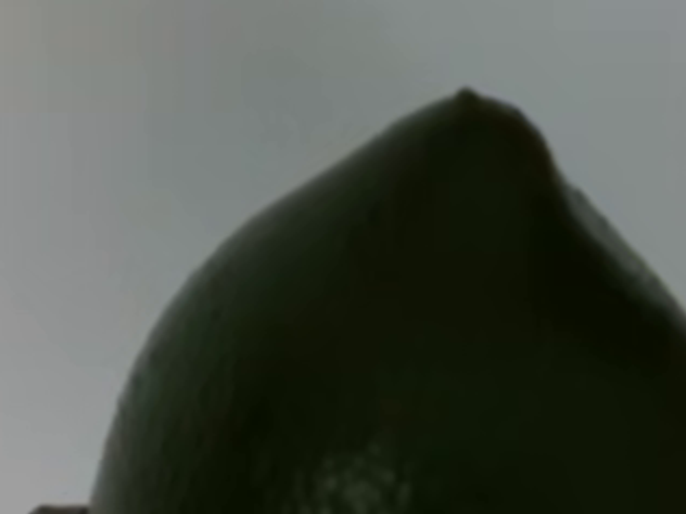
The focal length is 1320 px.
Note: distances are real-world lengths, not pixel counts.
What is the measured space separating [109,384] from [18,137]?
0.042 meters

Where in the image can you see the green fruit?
[435, 456]

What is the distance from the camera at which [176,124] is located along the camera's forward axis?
0.208 m

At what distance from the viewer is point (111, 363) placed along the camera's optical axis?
8.39 inches

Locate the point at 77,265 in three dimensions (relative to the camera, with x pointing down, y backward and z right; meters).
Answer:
(0.001, -0.208, -0.042)

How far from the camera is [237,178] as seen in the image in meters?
0.211

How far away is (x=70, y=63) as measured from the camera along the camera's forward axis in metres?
0.202

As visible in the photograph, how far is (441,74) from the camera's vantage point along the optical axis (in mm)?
215

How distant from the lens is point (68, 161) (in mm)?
205

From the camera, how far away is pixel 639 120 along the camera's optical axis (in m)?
0.225

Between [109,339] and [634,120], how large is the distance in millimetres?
95

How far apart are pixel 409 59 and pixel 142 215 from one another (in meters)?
0.050

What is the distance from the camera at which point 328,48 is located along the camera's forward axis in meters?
0.210

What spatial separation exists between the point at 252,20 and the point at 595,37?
58mm

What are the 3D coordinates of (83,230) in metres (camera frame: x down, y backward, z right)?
(-0.004, -0.207, -0.040)
